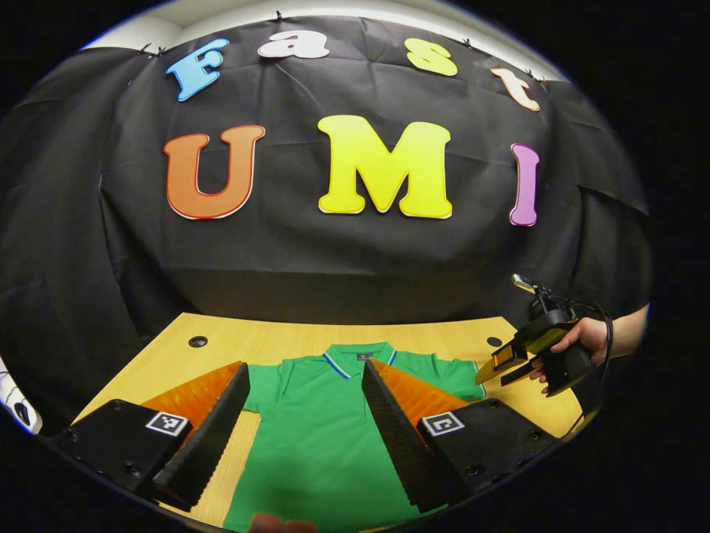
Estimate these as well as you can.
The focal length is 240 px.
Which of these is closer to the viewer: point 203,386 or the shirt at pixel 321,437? point 203,386
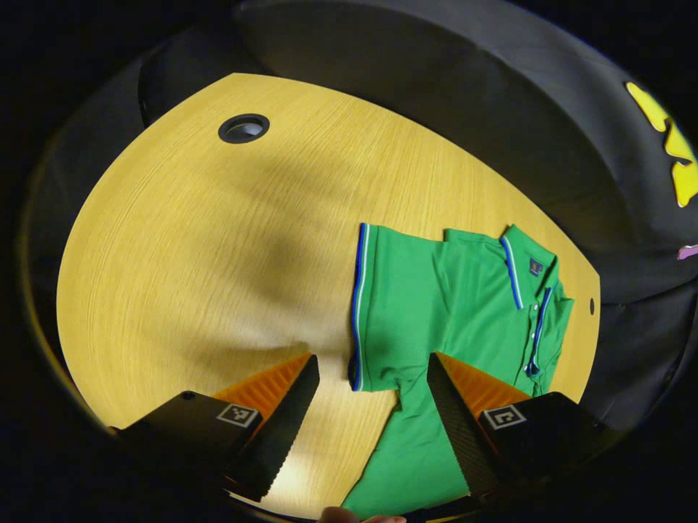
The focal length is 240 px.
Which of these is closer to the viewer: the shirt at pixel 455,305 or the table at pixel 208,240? table
